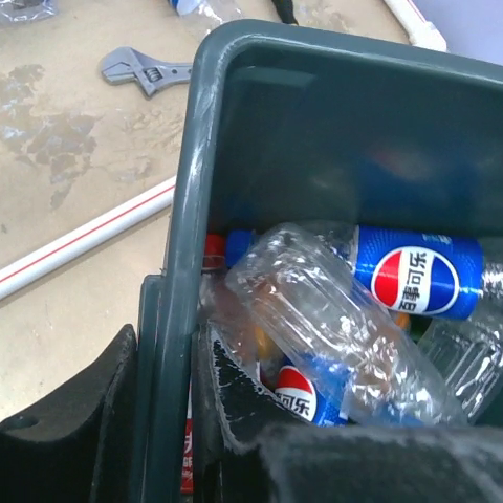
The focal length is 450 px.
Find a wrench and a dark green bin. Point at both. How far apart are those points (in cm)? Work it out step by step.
Wrench: at (127, 65), depth ~ 52.0 cm
Dark green bin: at (349, 128), depth ~ 20.8 cm
Difference across the image ~ 21.9 cm
Depth difference = 52.0 - 20.8 = 31.2 cm
Straight-line distance = sqrt(difference across the image**2 + depth difference**2) = sqrt(21.9**2 + 31.2**2) = 38.1 cm
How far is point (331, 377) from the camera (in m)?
0.275
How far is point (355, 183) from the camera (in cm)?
25.7
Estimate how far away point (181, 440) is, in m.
0.123
